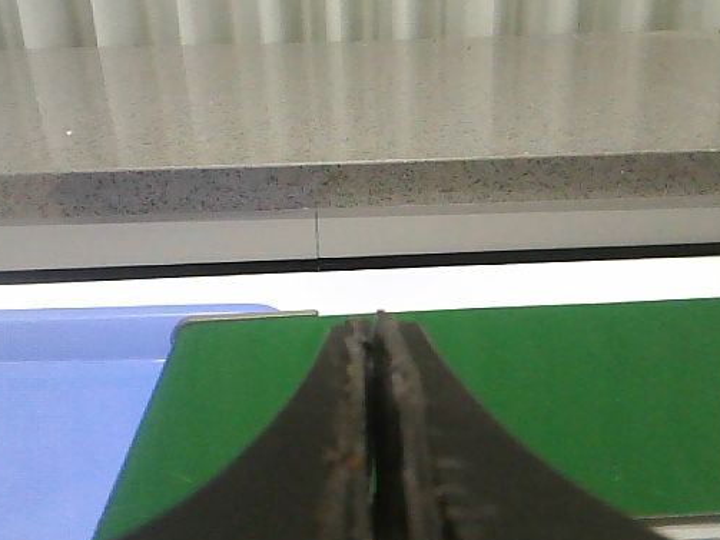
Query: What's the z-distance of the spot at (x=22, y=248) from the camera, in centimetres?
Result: 57.5cm
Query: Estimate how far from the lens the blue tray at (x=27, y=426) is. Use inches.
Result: 16.6in
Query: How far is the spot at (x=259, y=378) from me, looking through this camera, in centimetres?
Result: 34.0cm
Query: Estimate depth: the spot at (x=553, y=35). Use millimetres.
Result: 1015mm
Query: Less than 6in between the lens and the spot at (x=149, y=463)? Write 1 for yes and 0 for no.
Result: 0
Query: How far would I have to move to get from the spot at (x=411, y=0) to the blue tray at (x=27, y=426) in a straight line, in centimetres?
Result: 80.8cm
